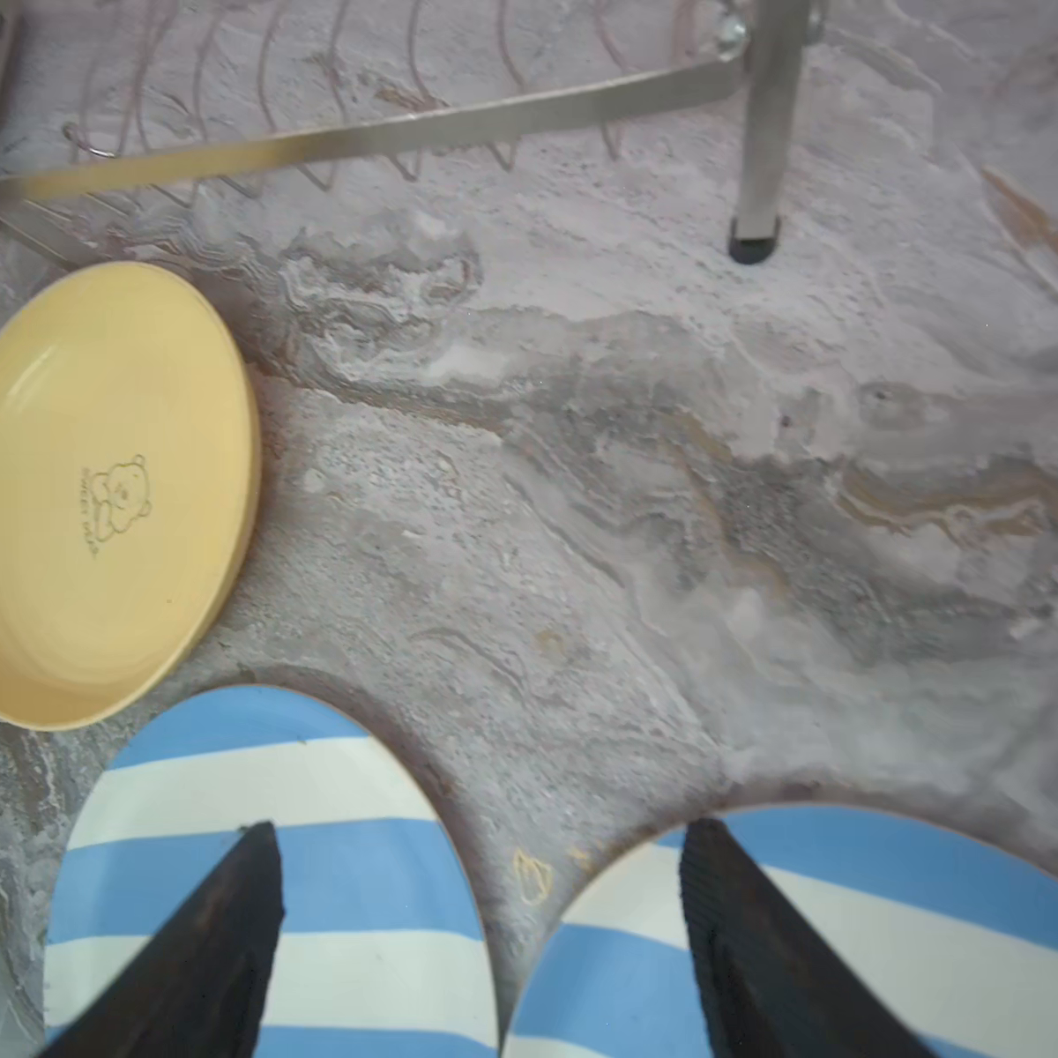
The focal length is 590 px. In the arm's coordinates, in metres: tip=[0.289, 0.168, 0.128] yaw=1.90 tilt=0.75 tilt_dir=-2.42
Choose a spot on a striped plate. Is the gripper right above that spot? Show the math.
Striped plate: at (1005, 967)
Spot straight below the gripper: (592, 754)
Offset right in the picture ≈ 0.109 m
Offset up in the picture ≈ -0.046 m
Picture right, in the arm's axes = (cos(yaw), sin(yaw)) = (cos(1.90), sin(1.90)) = (-0.323, 0.946)
Picture up, in the arm's axes = (-sin(yaw), cos(yaw)) = (-0.946, -0.323)
Move = offset right · picture right + offset up · picture up = 0.109 · (-0.323, 0.946) + (-0.046) · (-0.946, -0.323) = (0.008, 0.118) m
New position = tip + move = (0.289, 0.168) + (0.008, 0.118) = (0.297, 0.286) m
Distance to move = √(0.008² + 0.118²) = 0.118 m
Lined up (within 0.02 m)? 0.118 ≥ 0.02, so no
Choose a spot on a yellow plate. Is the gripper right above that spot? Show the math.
Yellow plate: at (100, 450)
Spot straight below the gripper: (592, 754)
Offset right in the picture ≈ -0.245 m
Offset up in the picture ≈ 0.126 m
Picture right, in the arm's axes = (cos(yaw), sin(yaw)) = (cos(1.90), sin(1.90)) = (-0.323, 0.946)
Picture up, in the arm's axes = (-sin(yaw), cos(yaw)) = (-0.946, -0.323)
Move = offset right · picture right + offset up · picture up = -0.245 · (-0.323, 0.946) + 0.126 · (-0.946, -0.323) = (-0.040, -0.272) m
New position = tip + move = (0.289, 0.168) + (-0.040, -0.272) = (0.249, -0.104) m
Distance to move = √((-0.040)² + (-0.272)²) = 0.275 m
Lined up (within 0.02 m)? 0.275 ≥ 0.02, so no
